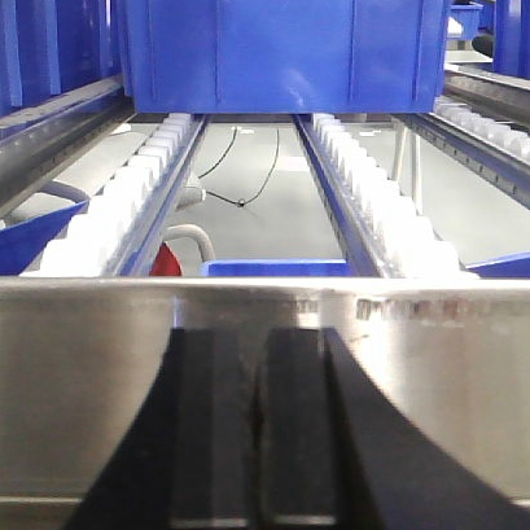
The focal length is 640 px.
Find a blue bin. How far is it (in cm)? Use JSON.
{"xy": [242, 21], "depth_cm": 64.6}
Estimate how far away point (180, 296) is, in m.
0.184
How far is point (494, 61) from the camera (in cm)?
97.1
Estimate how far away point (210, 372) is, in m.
0.095
